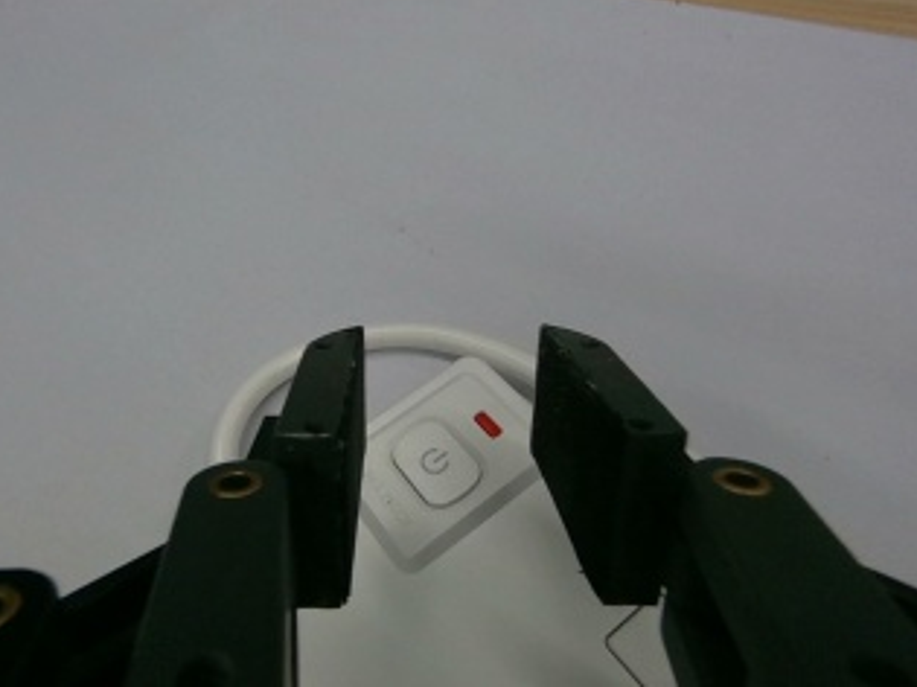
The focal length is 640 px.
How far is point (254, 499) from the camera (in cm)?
6.5
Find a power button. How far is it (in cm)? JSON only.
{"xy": [435, 461], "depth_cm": 12.8}
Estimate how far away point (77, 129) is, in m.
0.277
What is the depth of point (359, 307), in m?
0.191
